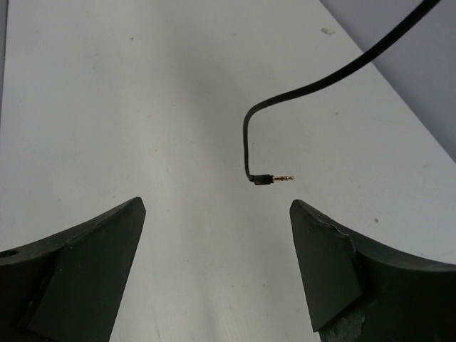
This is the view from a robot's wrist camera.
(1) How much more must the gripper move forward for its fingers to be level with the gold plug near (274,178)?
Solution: Roughly 18 cm.
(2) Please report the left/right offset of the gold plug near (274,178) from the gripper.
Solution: I'd say 7 cm to the right.
